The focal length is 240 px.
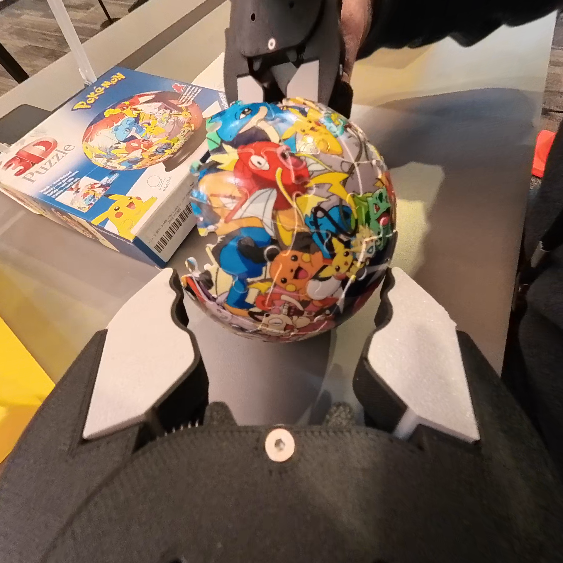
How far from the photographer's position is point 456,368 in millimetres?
69

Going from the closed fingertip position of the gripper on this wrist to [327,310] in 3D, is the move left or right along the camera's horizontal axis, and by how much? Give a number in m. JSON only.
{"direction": "right", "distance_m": 0.020}

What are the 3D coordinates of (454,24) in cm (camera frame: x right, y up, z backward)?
(15.6, 23.1, -21.3)

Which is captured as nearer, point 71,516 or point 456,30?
point 71,516

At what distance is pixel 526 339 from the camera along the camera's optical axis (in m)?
0.159

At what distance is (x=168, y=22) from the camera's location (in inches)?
18.34

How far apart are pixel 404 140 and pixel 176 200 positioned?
254mm

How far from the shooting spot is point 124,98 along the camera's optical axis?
25.6 cm

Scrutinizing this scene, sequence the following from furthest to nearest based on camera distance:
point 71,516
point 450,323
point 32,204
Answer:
1. point 32,204
2. point 450,323
3. point 71,516

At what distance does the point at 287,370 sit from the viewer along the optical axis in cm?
17.5

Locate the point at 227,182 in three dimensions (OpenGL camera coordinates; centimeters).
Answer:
(-2.0, 3.7, -8.8)

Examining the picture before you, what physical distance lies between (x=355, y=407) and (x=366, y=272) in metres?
0.107

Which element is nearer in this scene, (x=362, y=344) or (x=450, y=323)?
(x=450, y=323)

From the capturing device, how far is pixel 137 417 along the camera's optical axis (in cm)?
5.8

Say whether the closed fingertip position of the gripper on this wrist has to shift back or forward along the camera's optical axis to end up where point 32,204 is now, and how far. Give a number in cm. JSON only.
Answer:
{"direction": "forward", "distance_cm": 9.1}

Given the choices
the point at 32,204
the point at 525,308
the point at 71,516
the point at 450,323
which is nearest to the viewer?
the point at 71,516

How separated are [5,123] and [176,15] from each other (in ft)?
1.249

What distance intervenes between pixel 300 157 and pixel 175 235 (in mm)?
167

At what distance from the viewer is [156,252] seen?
0.672 feet

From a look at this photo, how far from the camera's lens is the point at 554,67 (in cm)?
140.3

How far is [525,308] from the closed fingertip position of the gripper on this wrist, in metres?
0.186

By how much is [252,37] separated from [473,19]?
205 mm

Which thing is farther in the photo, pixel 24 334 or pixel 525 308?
pixel 24 334

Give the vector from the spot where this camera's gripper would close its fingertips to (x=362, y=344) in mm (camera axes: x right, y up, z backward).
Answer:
(61, -58, -35)

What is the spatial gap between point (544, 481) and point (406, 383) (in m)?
0.028

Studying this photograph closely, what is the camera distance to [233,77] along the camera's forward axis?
189mm

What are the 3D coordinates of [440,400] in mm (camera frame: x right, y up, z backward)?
(41, -31, -61)
